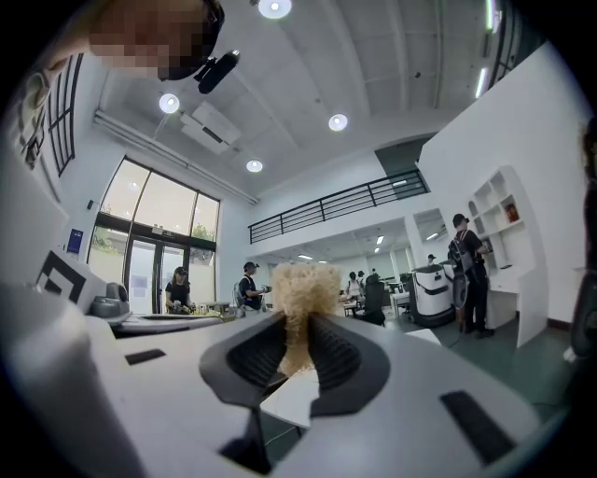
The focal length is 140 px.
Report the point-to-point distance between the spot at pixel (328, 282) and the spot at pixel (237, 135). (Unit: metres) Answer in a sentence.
The spot at pixel (237, 135) lies at a distance from the spot at pixel (328, 282) of about 4.55 meters.
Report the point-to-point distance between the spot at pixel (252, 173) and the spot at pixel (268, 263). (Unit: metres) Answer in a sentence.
The spot at pixel (268, 263) lies at a distance from the spot at pixel (252, 173) of about 3.66 meters.
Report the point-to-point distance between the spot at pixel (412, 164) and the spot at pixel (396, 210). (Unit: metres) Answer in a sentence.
The spot at pixel (396, 210) lies at a distance from the spot at pixel (412, 164) of about 1.75 meters.
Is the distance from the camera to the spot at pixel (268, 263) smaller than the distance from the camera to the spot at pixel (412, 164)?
no
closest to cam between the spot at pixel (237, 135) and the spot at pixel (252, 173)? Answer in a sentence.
Of the spot at pixel (237, 135) and the spot at pixel (252, 173), the shallower in depth is the spot at pixel (237, 135).
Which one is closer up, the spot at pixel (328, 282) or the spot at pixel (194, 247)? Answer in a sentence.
Of the spot at pixel (328, 282) and the spot at pixel (194, 247), nearest the camera position is the spot at pixel (328, 282).
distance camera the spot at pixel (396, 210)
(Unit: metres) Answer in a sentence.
The range from the camera to the spot at pixel (396, 210) is 3.15 meters.
